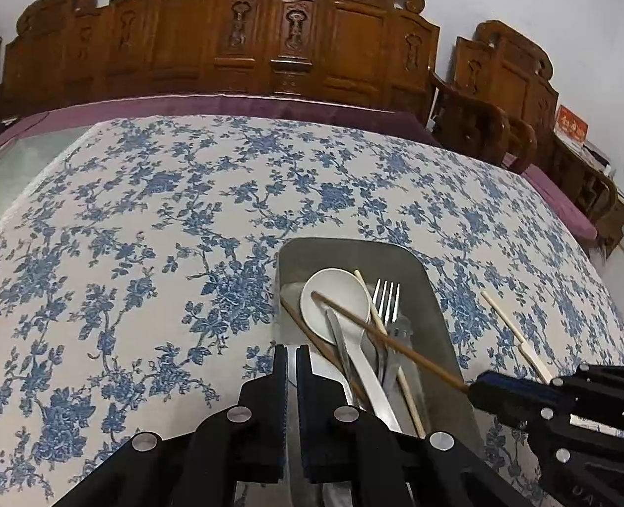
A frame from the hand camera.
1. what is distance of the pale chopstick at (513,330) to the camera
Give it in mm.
281 mm.
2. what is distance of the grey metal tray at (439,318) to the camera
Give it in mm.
214 mm.
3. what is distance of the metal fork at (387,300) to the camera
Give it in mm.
260 mm.
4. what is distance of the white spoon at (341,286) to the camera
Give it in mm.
253 mm.
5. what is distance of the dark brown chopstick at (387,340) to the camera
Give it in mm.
225 mm.
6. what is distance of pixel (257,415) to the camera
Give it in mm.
78 mm.
